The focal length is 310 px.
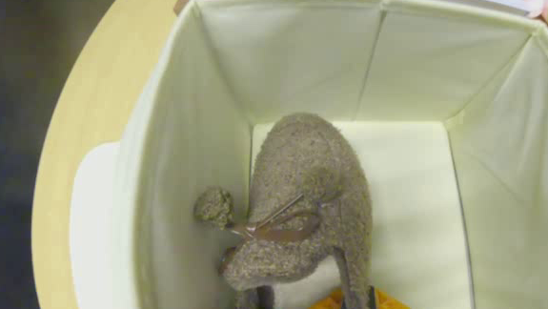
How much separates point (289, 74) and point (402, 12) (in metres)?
0.093

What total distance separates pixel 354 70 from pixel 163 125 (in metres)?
0.134

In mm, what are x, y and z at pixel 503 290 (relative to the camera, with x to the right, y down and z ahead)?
(151, 109, 152)

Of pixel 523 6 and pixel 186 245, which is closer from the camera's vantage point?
pixel 186 245

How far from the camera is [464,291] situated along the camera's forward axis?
0.647ft

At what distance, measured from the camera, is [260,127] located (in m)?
0.284

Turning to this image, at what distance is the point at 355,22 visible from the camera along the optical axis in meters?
0.158

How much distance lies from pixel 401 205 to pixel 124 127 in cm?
30.4

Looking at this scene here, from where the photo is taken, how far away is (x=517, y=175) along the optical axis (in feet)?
0.508

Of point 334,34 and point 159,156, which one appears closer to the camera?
point 159,156

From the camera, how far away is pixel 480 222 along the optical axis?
0.643 feet

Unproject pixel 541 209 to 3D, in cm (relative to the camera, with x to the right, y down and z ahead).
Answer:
(14.9, 3.5, 12.7)

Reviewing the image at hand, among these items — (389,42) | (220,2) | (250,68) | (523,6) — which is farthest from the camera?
(523,6)

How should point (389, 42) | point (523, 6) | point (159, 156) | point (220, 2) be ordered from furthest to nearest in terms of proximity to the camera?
point (523, 6) > point (389, 42) > point (220, 2) > point (159, 156)

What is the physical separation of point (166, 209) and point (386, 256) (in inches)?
7.04

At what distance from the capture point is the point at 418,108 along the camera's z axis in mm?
243

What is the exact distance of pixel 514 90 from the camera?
157mm

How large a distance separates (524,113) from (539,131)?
0.78 inches

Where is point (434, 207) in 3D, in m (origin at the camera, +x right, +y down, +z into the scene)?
(0.133, 0.051, 0.235)

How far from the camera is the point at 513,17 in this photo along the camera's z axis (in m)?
0.123

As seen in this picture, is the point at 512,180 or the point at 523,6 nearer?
the point at 512,180

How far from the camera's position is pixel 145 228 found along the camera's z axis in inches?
4.31
